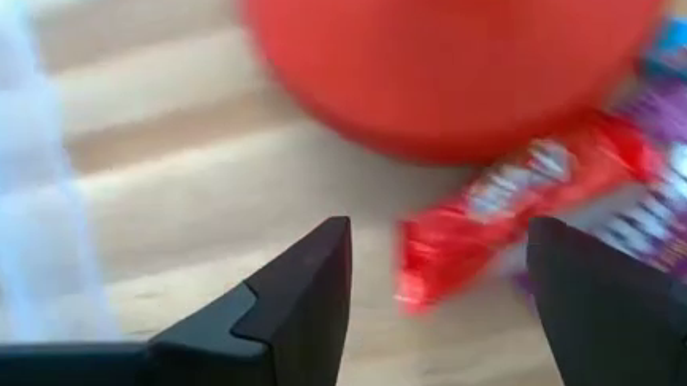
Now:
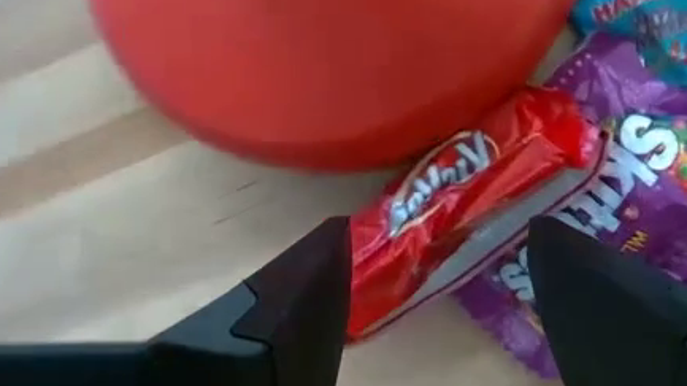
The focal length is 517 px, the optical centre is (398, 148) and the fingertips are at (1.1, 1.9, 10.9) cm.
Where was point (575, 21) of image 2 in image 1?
[642, 64]
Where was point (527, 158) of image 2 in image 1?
[600, 170]
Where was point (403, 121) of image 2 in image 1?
[498, 127]
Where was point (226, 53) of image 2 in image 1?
[358, 50]
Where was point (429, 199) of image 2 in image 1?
[514, 192]
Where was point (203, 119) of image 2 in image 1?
[329, 105]
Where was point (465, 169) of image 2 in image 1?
[545, 173]
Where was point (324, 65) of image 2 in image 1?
[439, 72]
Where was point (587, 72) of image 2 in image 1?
[652, 107]
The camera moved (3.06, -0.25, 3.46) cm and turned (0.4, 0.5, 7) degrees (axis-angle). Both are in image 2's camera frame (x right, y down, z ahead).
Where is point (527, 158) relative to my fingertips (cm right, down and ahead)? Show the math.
Match in image 1: (600, 170)
Lens distortion: small
With the camera's turn undone = (600, 170) rotated by (-0.4, -0.5, -7) degrees = (596, 149)
Shift in x = 596 - 527 = 69 px
Pixels from centre = 596 - 398 = 198 px
Depth = (focal length * move right - pixels from centre * move ahead) / shift = (517 * 3.06 - 198 * 3.46) / 69 = (1582.02 - 685.08) / 69 = 896.94 / 69 = 13.0 cm
Right of the camera = (x - centre x) * depth / focal length = (527 - 398) * 13.0 / 517 = 3.2 cm
Down from the camera = (y - centre y) * depth / focal length = (158 - 148) * 13.0 / 517 = 0.3 cm
Offset = (right, down, depth) - fingertips = (3.2, 0.3, 13.0) - (1.1, 1.9, 10.9) = (2.1, -1.6, 2.1) cm
Between the fingers? no
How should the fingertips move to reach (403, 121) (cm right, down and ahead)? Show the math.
Match in image 1: (498, 127)
Lens distortion: small
With the camera's turn undone = (498, 127) rotated by (-0.4, -0.5, -7) degrees = (490, 119)
Shift in x = 490 - 403 = 87 px
Pixels from centre = 490 - 398 = 92 px
Depth = (focal length * move right - pixels from centre * move ahead) / shift = (517 * 3.06 - 92 * 3.46) / 87 = (1582.02 - 318.32) / 87 = 1263.7 / 87 = 14.5 cm
Right of the camera = (x - centre x) * depth / focal length = (403 - 398) * 14.5 / 517 = 0.1 cm
Down from the camera = (y - centre y) * depth / focal length = (121 - 148) * 14.5 / 517 = -0.8 cm
Offset = (right, down, depth) - fingertips = (0.1, -0.8, 14.5) - (1.1, 1.9, 10.9) = (-1.0, -2.7, 3.6) cm
Between the fingers? no
